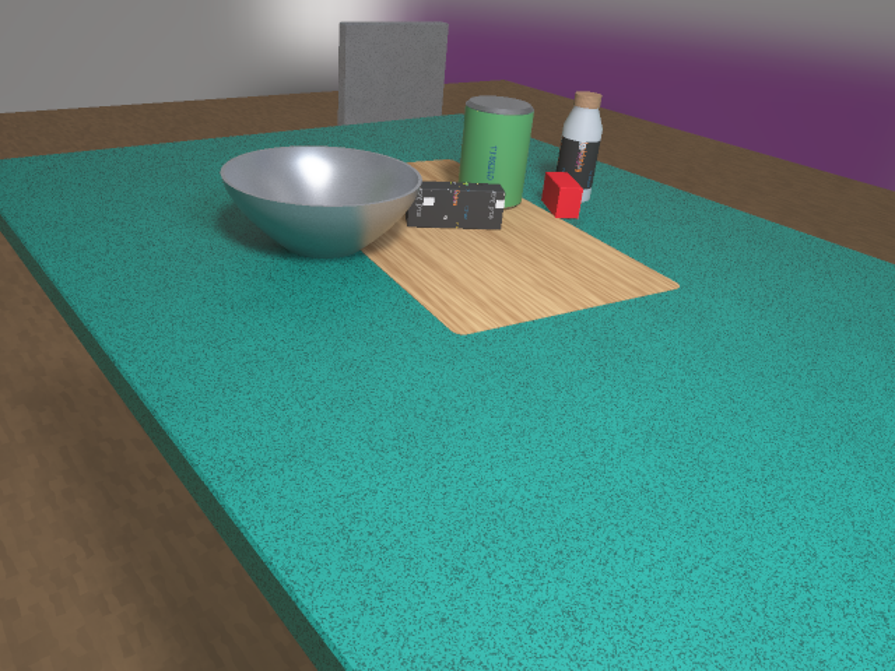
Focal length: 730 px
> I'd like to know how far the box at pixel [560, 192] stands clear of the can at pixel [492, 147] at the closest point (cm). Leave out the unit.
2.7
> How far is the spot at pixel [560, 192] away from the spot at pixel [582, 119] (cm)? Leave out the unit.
9.8
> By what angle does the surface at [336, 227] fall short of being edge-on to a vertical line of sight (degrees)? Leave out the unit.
31
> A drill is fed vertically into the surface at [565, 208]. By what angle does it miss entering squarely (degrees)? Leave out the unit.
90
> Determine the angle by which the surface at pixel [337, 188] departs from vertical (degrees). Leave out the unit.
40
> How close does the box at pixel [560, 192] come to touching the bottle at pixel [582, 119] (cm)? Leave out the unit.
0.7
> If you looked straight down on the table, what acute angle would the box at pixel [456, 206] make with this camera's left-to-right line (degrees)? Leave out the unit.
8
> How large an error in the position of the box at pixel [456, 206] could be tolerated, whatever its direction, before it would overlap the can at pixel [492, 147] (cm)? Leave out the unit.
3.0
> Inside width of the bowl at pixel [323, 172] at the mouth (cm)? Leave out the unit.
17.1
